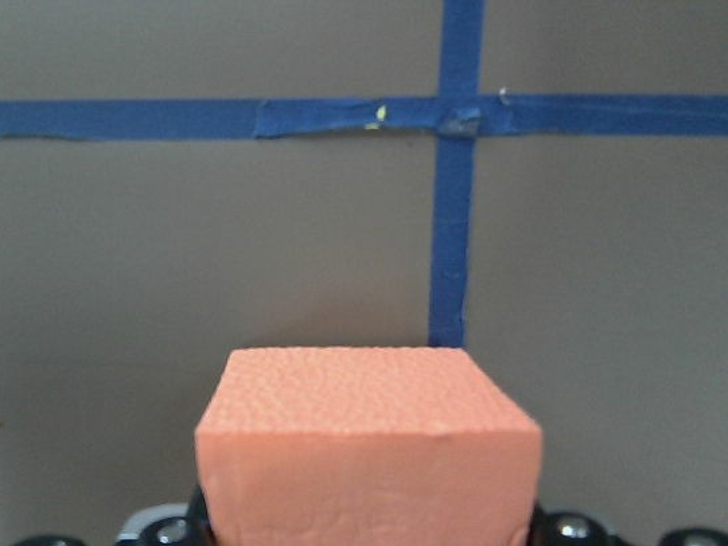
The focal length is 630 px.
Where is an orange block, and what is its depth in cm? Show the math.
Pixel: (368, 474)
Edge pixels: (206, 496), (534, 496)
Span in the image = 534 - 206 = 328 px
Actual span ≈ 5.8 cm
Distance from the camera = focal length × actual span / span in the image = 630 × 5.8 / 328 = 11.1 cm
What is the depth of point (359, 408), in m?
0.12
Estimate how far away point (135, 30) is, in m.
0.15
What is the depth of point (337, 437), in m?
0.11
